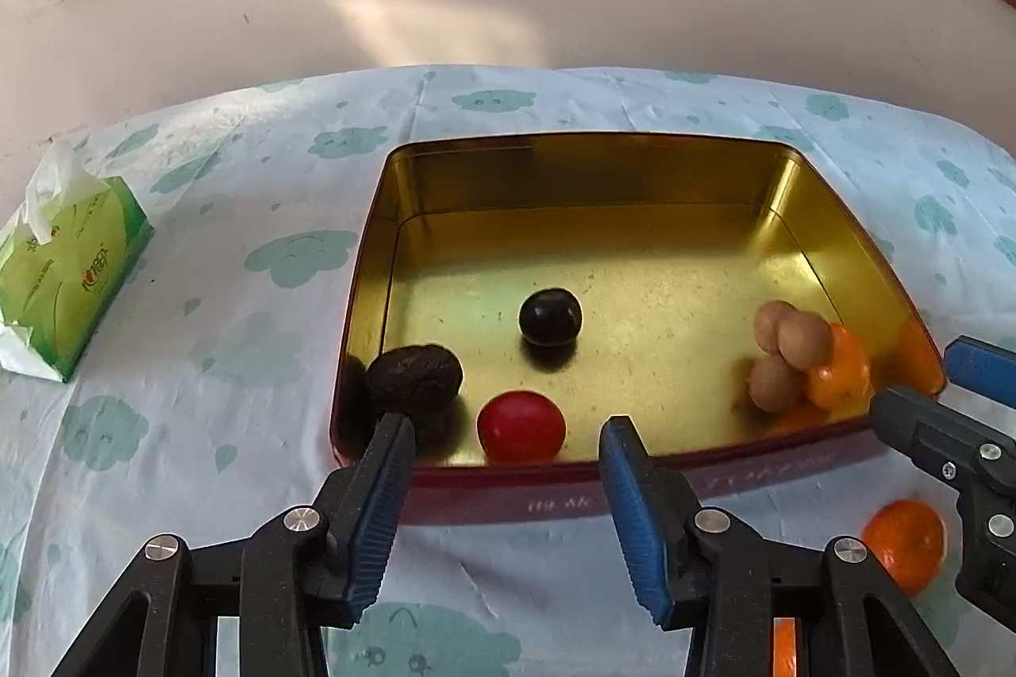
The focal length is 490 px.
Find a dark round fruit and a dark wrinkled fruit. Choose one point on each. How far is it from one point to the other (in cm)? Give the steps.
Dark round fruit: at (548, 314), depth ≈ 20.3 cm
Dark wrinkled fruit: at (415, 378), depth ≈ 17.4 cm
Difference in the image plane ≈ 5.5 cm
Depth difference = 20.3 − 17.4 = 2.9 cm
Total distance = √(difference in the image plane² + depth difference²) = √(5.5² + 2.9²) = 6.2 cm
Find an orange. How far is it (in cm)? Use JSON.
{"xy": [843, 382], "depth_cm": 16.6}
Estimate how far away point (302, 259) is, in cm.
25.9
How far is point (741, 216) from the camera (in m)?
0.28
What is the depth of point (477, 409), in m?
0.20
